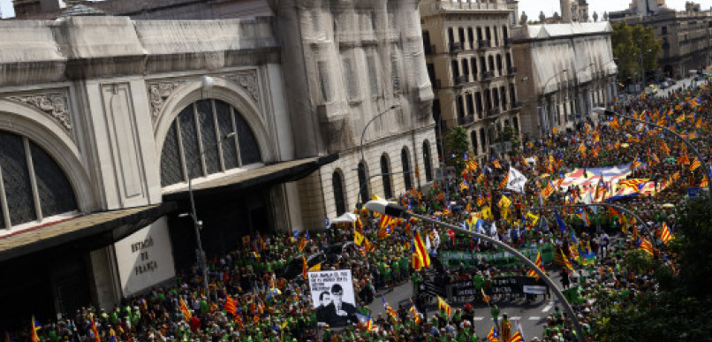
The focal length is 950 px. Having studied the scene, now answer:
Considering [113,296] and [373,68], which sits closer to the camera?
[113,296]

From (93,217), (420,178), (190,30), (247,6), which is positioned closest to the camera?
(93,217)

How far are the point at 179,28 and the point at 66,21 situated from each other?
719 centimetres

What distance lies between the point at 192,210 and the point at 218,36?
10.7 meters

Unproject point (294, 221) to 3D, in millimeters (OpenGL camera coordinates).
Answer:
(-3255, -2673, -50381)

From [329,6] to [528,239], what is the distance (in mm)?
19682

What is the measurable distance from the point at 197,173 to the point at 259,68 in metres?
7.43

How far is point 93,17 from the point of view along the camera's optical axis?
1497 inches

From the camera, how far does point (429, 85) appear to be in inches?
2482

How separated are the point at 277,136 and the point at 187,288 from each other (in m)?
14.8

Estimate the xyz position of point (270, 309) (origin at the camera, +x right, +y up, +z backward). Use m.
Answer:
(-2.93, -4.77, -32.61)

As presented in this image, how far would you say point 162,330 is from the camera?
103 ft

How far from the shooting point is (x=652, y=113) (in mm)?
75105

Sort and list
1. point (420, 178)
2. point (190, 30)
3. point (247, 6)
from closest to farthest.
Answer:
point (190, 30) → point (247, 6) → point (420, 178)

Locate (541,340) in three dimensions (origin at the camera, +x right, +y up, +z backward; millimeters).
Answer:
(5067, -4644, -25773)

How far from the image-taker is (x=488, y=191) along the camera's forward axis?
50.5 metres

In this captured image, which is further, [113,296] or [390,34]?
[390,34]

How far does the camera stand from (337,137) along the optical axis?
2022 inches

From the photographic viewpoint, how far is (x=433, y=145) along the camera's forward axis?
212 ft

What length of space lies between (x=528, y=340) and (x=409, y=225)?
15.2 metres

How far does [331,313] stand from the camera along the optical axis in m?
30.2

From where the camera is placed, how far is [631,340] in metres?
16.8

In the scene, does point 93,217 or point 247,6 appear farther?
point 247,6
